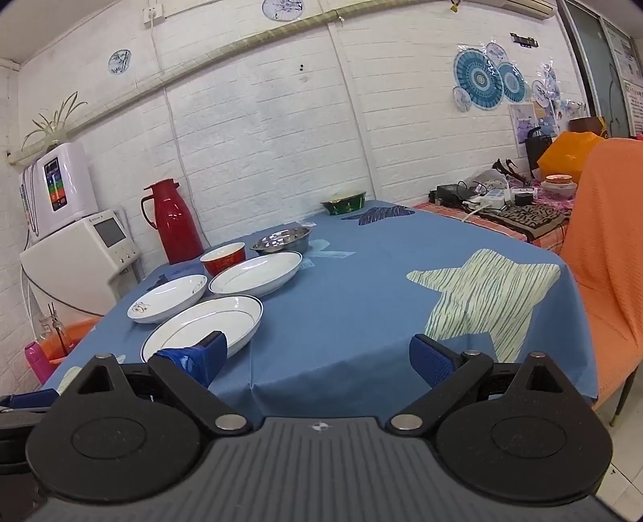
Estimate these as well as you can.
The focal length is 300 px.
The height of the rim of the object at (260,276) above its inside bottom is 0.024 m.
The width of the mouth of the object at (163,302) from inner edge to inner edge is 0.170 m.
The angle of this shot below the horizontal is 18°.
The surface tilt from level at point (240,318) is 10°.
